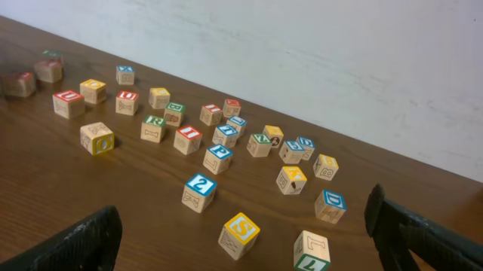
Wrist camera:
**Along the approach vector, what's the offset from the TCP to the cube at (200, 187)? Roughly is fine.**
16 centimeters

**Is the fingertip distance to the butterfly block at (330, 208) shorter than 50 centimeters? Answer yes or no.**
yes

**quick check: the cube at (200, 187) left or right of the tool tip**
left

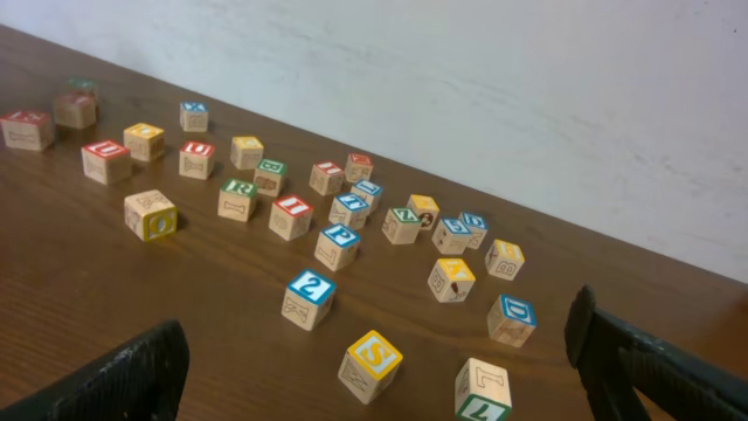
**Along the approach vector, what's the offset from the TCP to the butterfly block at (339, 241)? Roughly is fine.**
23 centimeters

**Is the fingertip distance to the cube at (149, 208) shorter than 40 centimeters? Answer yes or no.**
yes

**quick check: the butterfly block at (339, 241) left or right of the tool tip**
left

